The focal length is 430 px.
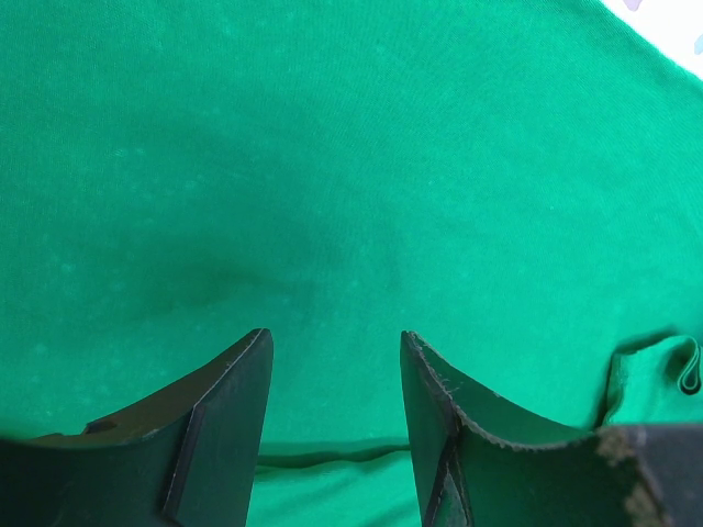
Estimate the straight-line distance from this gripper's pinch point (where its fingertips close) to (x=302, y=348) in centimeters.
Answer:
4.5

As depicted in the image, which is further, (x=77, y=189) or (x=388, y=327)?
(x=388, y=327)

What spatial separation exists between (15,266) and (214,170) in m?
0.069

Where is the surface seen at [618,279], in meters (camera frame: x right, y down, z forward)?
(0.168, 0.008, 0.275)

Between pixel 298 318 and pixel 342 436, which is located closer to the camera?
pixel 298 318

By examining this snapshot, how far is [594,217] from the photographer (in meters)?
0.246

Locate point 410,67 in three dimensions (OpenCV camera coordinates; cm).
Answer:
(2.1, -8.0, 17.0)

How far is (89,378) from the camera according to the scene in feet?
0.506

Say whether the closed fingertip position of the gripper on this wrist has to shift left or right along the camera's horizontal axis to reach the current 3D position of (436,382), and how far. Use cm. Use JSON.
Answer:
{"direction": "right", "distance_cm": 2.6}

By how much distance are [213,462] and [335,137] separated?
4.81 inches

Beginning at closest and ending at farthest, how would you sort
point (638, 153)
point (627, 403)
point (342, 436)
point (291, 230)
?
point (291, 230), point (342, 436), point (638, 153), point (627, 403)

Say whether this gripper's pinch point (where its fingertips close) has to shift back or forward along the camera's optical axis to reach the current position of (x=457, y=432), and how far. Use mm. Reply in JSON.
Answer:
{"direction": "back", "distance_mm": 78}

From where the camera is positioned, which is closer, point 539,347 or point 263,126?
point 263,126

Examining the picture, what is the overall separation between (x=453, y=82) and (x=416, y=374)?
0.425 feet

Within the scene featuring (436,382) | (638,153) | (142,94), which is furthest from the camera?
(638,153)

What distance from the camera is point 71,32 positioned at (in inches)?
4.83

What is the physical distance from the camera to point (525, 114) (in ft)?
0.661

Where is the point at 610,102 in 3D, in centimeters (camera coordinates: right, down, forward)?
(13.2, -8.7, 22.3)

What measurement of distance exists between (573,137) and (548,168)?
0.070 ft

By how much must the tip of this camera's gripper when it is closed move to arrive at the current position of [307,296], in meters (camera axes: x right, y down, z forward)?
(-0.014, -0.012, 0.034)

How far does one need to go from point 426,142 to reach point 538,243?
9.4 cm

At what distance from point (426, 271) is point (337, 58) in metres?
0.101

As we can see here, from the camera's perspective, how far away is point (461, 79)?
18.1 cm

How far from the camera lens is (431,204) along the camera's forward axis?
194 millimetres

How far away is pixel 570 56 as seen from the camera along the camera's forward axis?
202 millimetres

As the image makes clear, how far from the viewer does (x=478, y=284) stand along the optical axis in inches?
8.75

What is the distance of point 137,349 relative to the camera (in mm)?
159
